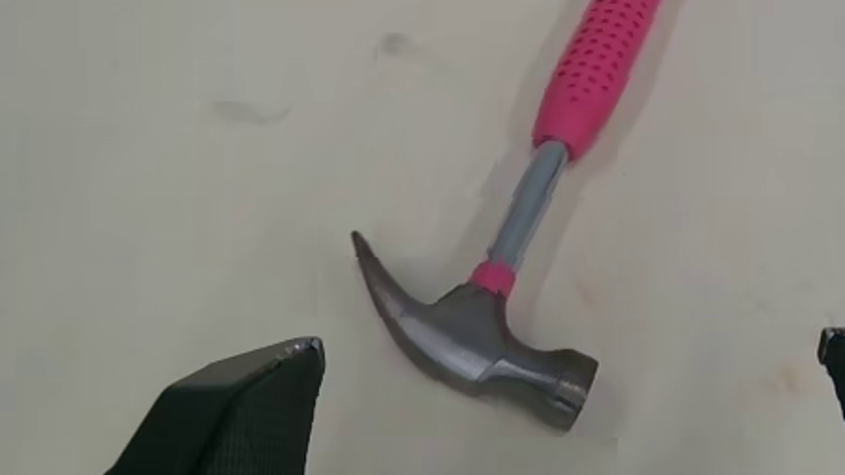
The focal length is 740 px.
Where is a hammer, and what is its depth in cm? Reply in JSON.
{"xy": [457, 338], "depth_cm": 19.2}
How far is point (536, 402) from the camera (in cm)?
19.4
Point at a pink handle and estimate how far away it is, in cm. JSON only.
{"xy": [592, 76], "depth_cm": 23.1}
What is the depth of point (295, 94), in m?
0.234
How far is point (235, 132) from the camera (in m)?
0.226
